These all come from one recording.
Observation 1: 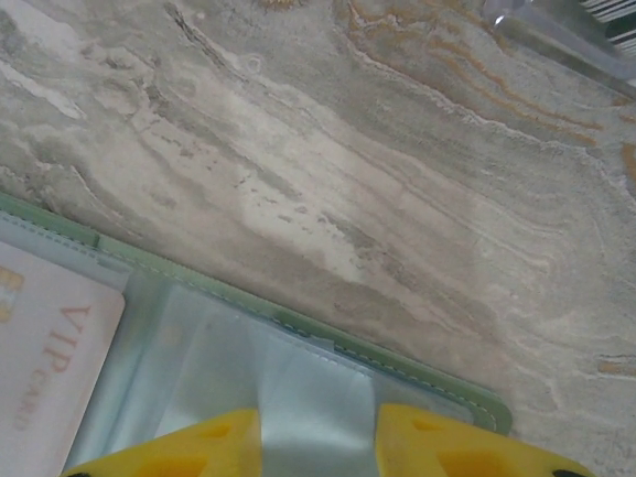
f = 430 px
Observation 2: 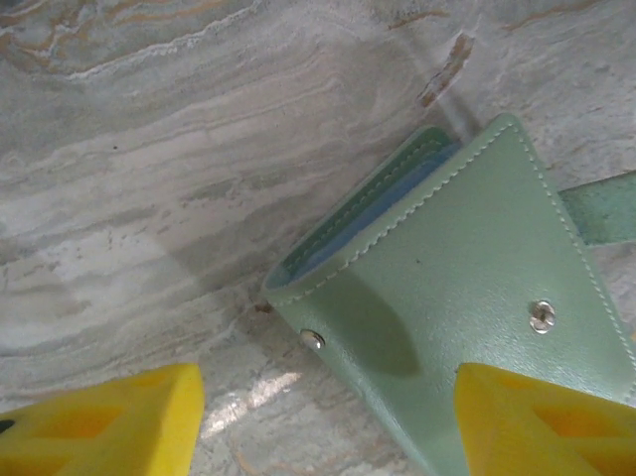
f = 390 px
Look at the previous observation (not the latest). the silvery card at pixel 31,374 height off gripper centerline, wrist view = Up 0.6 centimeters
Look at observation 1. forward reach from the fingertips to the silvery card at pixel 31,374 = 1.0 centimeters
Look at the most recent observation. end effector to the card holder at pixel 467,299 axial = 1.6 centimeters
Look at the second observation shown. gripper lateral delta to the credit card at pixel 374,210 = Right 1.2 centimeters
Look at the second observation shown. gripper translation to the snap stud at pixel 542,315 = Right 6.1 centimeters, up 0.4 centimeters and forward 2.2 centimeters
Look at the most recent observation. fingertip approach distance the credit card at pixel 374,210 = 2.8 centimeters
